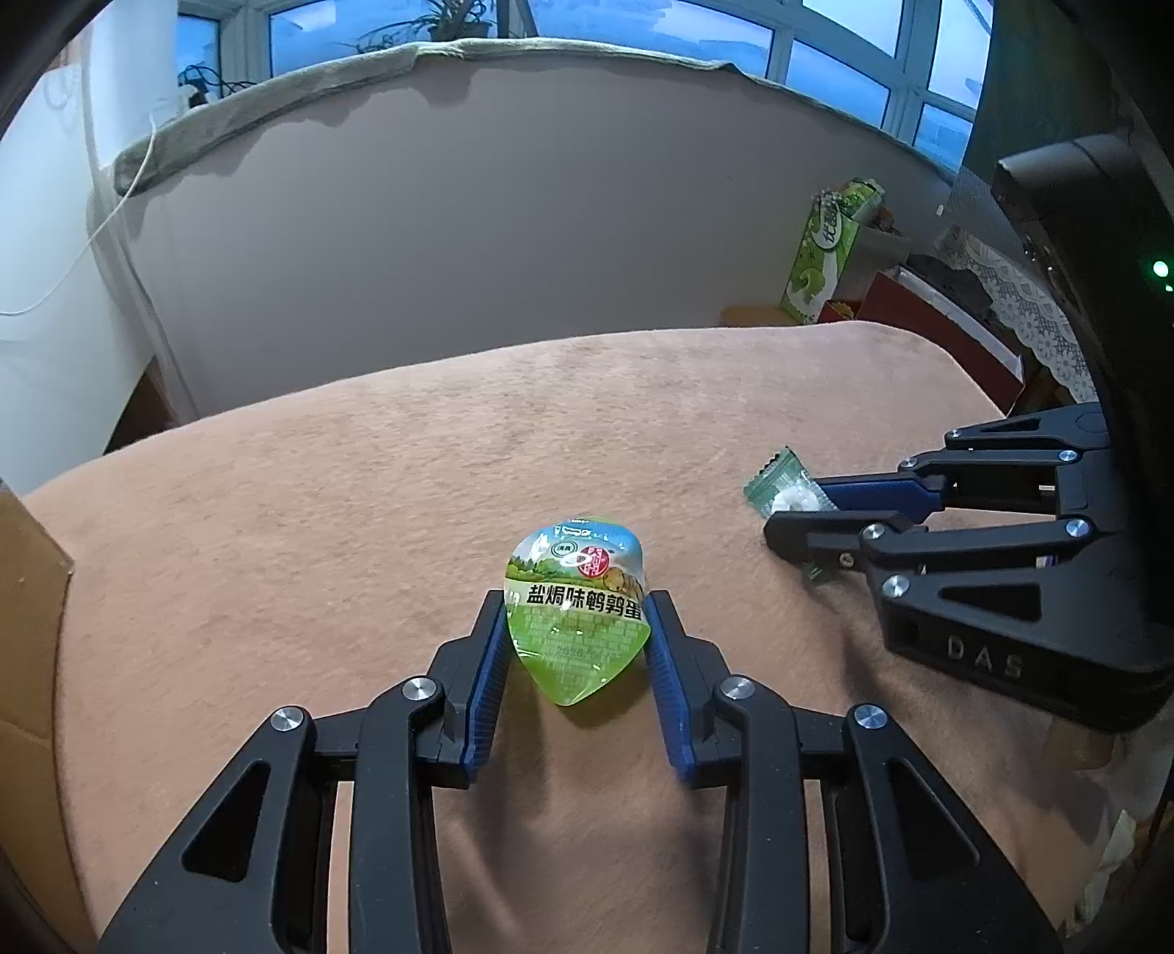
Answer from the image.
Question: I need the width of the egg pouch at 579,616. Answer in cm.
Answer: around 3 cm

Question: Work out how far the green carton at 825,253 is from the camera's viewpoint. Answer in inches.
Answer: around 25 in

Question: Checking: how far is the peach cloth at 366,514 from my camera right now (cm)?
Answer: around 15 cm

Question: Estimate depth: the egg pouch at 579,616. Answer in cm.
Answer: around 10 cm

